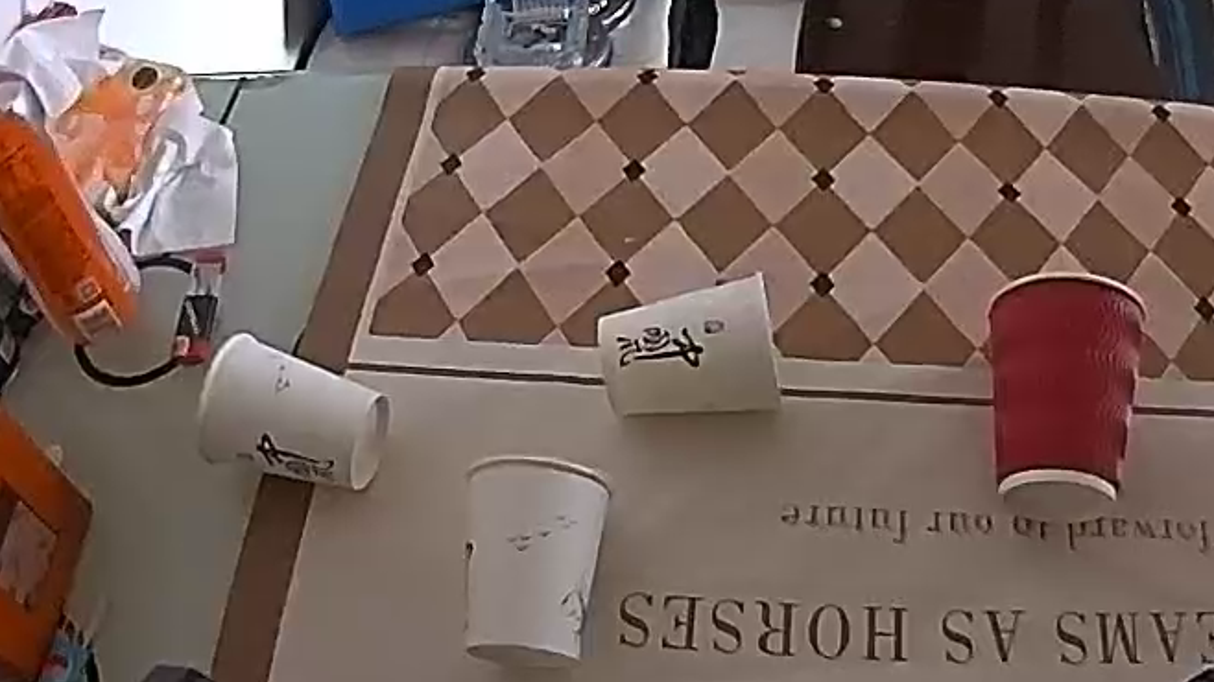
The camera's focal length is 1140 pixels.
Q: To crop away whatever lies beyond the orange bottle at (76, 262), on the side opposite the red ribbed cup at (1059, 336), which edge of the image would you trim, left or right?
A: left
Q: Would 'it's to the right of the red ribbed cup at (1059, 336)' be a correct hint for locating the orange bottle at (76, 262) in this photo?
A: no
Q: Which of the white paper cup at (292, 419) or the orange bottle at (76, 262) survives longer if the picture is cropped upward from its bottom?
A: the orange bottle
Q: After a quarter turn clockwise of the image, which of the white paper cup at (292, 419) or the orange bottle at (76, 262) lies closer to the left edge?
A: the white paper cup
